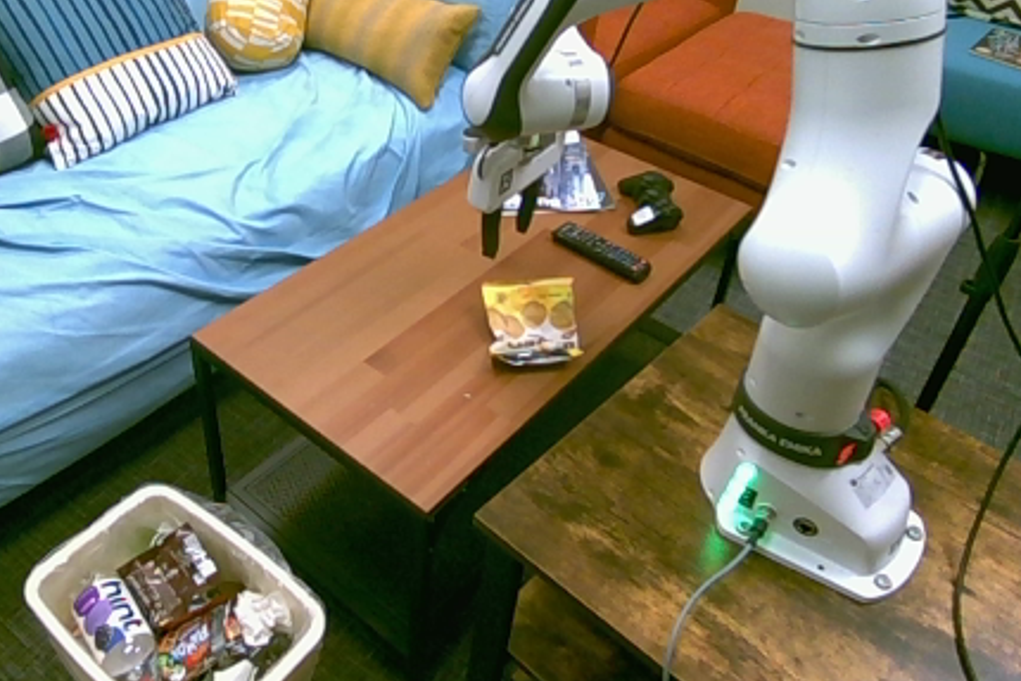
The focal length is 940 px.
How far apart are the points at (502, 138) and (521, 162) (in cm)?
17.5
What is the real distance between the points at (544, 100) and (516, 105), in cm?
3.8
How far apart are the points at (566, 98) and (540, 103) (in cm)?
3.4
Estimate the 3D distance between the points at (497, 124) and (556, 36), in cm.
12.8
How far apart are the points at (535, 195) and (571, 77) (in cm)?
28.5
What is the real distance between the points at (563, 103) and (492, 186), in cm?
16.4
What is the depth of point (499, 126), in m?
1.056
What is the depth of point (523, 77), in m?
1.013
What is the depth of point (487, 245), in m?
1.295
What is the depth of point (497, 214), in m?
1.248
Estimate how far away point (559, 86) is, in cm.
106.3
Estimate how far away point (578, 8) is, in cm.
93.7
